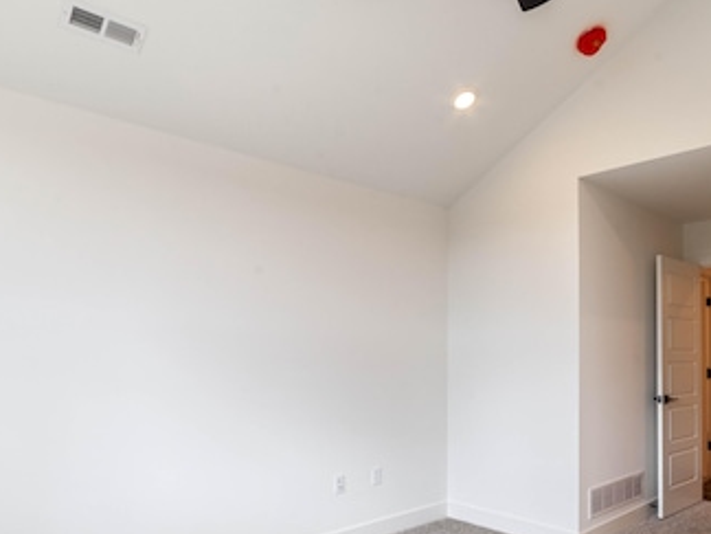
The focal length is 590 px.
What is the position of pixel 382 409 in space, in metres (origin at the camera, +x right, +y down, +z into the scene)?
(0.21, 1.01, 4.08)

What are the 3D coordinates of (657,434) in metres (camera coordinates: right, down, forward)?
(2.30, 1.26, 4.04)

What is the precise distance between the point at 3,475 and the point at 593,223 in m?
3.50

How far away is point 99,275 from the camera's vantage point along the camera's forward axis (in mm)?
3150

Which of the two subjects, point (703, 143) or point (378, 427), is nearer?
point (703, 143)

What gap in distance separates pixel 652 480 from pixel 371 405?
7.50 ft

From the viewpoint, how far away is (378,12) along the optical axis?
3049 millimetres

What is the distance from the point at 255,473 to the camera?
11.4ft

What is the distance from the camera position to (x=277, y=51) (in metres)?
3.15

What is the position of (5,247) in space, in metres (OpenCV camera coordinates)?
(-1.49, -0.06, 2.94)

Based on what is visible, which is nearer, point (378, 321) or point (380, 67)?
point (380, 67)

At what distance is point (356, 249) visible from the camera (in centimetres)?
411

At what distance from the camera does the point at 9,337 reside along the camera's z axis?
289 centimetres

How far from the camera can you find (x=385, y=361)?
4.14 metres

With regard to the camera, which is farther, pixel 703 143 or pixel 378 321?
pixel 378 321

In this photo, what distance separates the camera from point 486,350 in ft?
13.8

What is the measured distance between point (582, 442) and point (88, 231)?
3.02m

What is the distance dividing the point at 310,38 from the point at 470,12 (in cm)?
83

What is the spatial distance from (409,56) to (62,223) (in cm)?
191

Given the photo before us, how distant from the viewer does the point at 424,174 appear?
13.8 ft

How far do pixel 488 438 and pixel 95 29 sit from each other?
3.26 m
